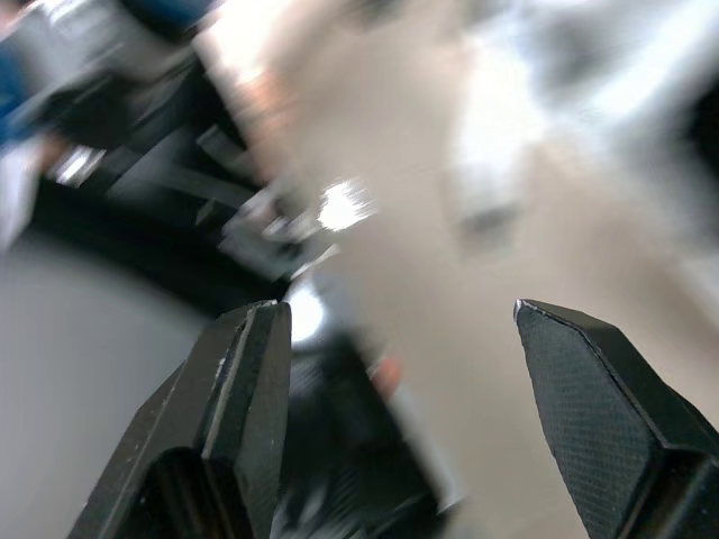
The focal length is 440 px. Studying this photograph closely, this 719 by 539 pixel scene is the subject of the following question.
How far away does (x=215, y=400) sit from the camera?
6.1cm

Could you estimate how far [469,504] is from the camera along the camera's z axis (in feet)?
0.42

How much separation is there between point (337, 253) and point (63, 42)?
0.645 feet

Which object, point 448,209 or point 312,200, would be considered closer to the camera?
point 448,209

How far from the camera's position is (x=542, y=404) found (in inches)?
3.62

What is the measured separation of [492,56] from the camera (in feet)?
0.57

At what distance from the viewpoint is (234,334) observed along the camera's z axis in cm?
7.5

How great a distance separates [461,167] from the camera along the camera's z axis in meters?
0.17

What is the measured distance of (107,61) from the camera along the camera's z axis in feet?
0.83

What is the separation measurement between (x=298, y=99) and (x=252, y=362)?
0.767 ft

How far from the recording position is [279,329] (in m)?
0.08

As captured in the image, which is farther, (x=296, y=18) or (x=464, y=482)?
(x=296, y=18)

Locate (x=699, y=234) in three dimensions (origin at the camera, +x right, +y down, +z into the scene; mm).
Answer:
(87, -10, 111)

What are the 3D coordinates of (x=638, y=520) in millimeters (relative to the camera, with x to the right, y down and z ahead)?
(39, 34, 60)

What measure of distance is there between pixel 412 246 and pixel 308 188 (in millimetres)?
87

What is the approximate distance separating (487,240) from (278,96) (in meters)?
0.20

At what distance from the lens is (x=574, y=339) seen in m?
0.07

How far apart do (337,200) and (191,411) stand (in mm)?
168

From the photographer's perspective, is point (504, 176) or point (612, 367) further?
point (504, 176)

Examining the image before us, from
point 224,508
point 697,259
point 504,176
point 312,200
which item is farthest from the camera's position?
point 312,200

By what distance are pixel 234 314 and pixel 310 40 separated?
247mm

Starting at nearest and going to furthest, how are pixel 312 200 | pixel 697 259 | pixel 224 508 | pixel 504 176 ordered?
pixel 224 508, pixel 697 259, pixel 504 176, pixel 312 200

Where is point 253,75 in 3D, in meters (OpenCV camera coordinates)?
(-0.078, -0.144, 0.322)
